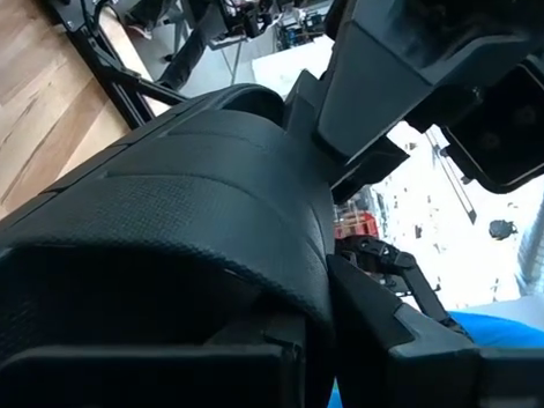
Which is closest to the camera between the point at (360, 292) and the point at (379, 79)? The point at (360, 292)
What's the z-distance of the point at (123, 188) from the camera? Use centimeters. 8.2 cm
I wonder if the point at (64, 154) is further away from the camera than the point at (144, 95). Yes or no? No
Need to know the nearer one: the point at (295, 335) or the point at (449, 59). The point at (295, 335)
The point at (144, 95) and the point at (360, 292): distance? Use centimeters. 65.4 cm
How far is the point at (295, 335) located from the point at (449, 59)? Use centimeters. 11.7 cm
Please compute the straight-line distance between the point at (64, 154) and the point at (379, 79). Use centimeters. 51.5 cm
